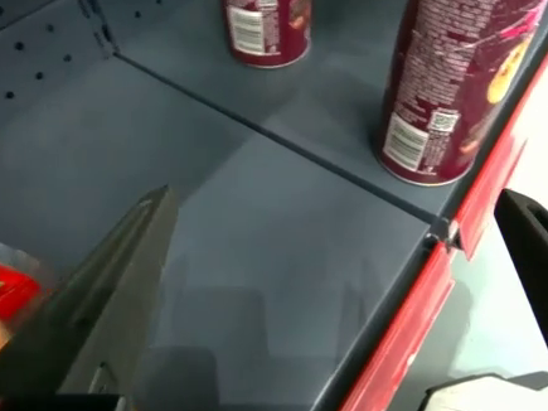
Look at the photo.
| the point at x=457, y=386 camera range (cm) | 84.2 |
| the point at x=222, y=406 camera distance (cm) | 19.4 |
| front-most of the point at x=110, y=6, the point at x=155, y=362 | point at x=155, y=362 |
| the point at x=11, y=275 ↔ the point at x=402, y=339 distance (cm) | 21.2 |
| distance from camera to the point at x=402, y=339 (cm) | 21.8 |
| the point at x=11, y=275 distance from lens (cm) | 23.3 |
| dist the point at x=457, y=386 to the point at x=222, y=406 (cm) | 82.4 |
